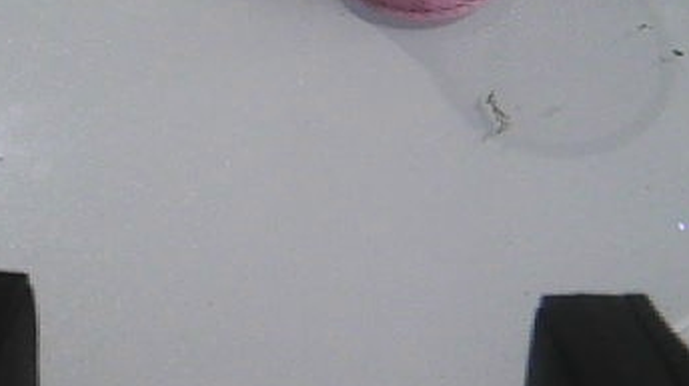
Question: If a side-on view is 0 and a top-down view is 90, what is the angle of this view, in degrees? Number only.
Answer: 66

